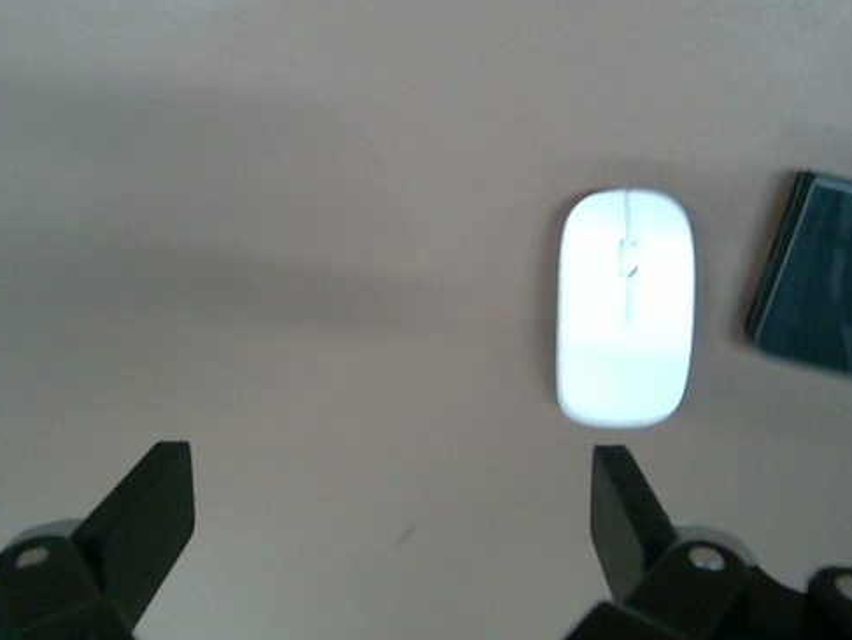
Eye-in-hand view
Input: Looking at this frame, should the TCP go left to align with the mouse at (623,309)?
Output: no
